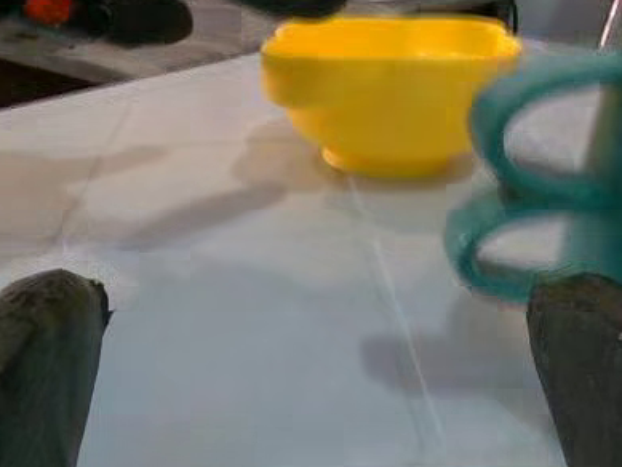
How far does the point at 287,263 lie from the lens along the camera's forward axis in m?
0.22

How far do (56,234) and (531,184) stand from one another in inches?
6.57

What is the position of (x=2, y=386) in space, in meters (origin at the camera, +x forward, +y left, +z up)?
(0.063, 0.031, -0.015)

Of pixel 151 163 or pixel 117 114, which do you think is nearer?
pixel 151 163

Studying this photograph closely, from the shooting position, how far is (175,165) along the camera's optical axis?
294 mm

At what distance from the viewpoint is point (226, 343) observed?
0.18 metres

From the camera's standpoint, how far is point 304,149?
0.32 m

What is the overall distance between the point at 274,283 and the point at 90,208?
0.09m

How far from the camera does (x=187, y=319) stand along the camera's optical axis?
0.612 feet

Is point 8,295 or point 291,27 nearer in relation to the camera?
point 8,295

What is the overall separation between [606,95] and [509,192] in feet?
0.09

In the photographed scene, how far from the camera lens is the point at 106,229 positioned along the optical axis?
0.23m

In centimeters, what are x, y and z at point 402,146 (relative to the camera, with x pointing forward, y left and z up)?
(27.6, -3.8, 3.6)

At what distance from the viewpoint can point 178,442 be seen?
14.2 centimetres

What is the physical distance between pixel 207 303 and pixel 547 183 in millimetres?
106

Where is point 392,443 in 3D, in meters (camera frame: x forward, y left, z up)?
(0.146, -0.018, -0.048)

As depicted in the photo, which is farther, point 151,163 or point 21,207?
point 151,163

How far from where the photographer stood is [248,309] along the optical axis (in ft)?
0.63

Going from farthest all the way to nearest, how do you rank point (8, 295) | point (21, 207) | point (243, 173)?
1. point (243, 173)
2. point (21, 207)
3. point (8, 295)

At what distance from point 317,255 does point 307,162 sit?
8.8cm

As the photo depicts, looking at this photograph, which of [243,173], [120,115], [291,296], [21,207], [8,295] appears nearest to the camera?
[8,295]

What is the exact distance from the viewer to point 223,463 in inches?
5.45

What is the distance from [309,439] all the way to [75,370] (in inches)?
3.00
